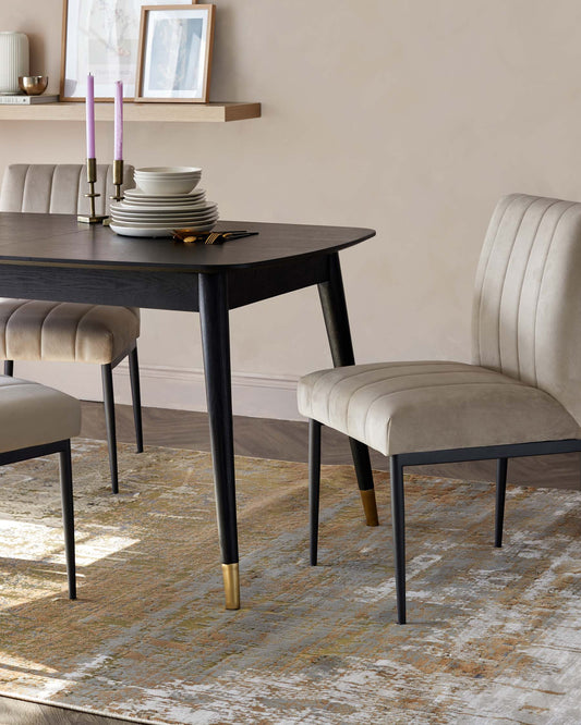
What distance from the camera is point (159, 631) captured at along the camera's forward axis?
12.2 feet

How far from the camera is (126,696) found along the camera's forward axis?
3302 millimetres

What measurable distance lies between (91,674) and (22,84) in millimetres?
3708

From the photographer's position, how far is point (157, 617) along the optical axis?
12.6 feet

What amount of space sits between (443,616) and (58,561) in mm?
1061

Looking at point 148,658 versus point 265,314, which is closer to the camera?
point 148,658

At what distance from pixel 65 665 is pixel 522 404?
1.12 meters

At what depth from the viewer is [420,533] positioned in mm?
4612

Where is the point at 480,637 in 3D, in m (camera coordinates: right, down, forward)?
(0.39, 0.57, 3.64)

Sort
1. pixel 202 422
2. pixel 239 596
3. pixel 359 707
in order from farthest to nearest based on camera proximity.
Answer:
pixel 202 422 → pixel 239 596 → pixel 359 707

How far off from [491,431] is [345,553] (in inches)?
31.0

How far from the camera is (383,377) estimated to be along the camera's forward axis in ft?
13.2

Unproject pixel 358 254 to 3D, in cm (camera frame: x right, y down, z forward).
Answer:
(24, -39, 636)

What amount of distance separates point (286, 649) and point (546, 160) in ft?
8.97

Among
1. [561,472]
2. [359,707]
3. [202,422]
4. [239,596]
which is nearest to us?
[359,707]

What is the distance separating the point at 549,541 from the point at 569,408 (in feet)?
2.34

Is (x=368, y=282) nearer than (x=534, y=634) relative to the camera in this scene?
No

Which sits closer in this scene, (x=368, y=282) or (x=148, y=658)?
(x=148, y=658)

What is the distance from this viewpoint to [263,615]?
3.86 m

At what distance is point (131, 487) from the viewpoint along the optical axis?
17.3ft

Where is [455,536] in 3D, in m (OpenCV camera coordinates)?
(0.43, 0.45, 4.58)

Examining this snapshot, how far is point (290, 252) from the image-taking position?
4028 mm

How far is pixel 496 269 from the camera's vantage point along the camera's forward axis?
4317mm
